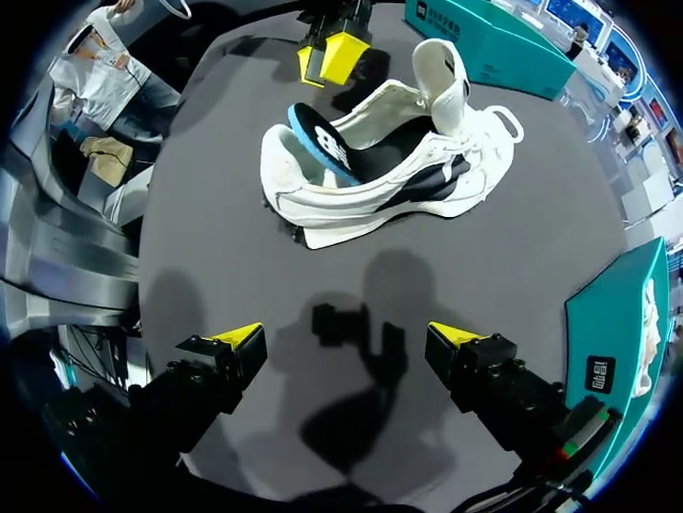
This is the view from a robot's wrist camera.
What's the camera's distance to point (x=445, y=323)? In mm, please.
207 mm.

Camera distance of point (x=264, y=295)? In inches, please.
8.9 in.

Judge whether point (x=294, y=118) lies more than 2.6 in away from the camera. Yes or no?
Yes.

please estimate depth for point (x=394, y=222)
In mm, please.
236 mm.

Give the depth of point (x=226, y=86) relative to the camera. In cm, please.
33.0 cm.

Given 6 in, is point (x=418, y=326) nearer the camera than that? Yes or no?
No.

